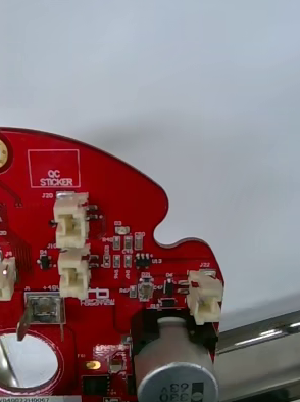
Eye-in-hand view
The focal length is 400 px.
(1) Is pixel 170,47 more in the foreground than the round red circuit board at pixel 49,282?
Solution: No.
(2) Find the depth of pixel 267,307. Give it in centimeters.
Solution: 19.4
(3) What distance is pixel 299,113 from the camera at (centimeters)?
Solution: 16.5
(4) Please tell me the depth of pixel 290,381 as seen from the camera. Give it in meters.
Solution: 0.177
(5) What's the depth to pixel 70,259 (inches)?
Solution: 3.3
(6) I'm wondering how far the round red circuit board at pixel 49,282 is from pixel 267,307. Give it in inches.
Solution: 5.3
